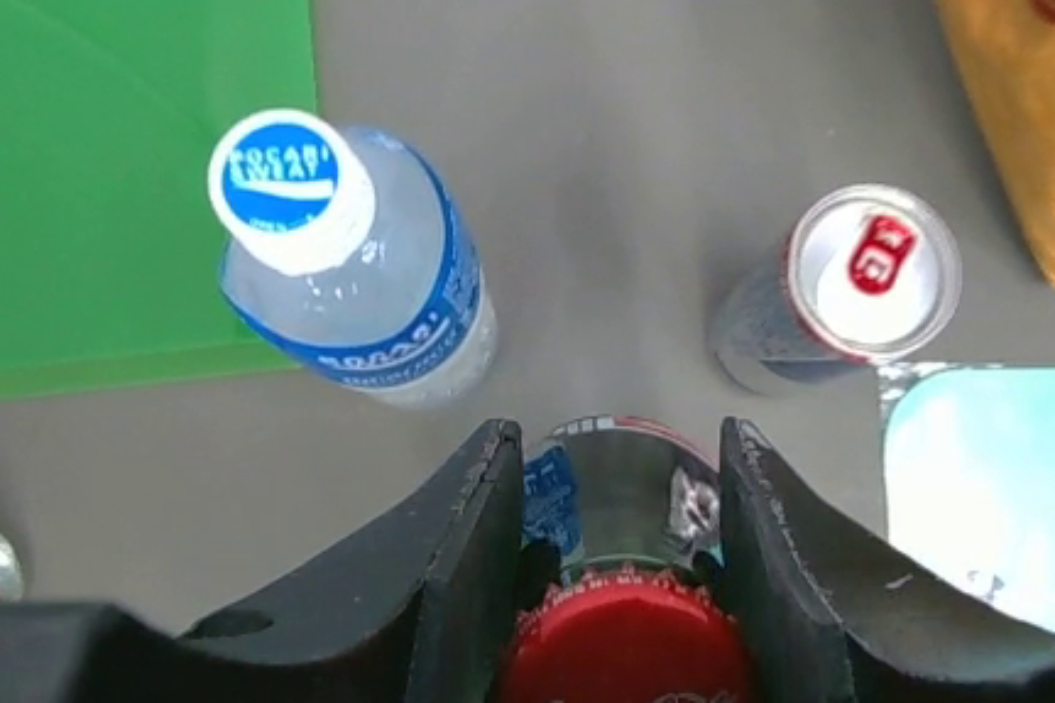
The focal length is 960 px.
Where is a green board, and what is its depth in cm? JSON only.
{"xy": [59, 1], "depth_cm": 40.7}
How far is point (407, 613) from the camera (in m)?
0.077
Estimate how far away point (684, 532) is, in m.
0.130
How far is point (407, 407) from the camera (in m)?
0.391
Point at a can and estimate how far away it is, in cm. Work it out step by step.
Position in the image: (860, 282)
Edges: (781, 243), (895, 357)
Apparent size = sqrt((895 - 781)^2 + (357 - 243)^2) = 161 px
True size: about 4.7 cm
Depth = focal length * true size / apparent size = 960 * 4.7 / 161 = 28.0 cm
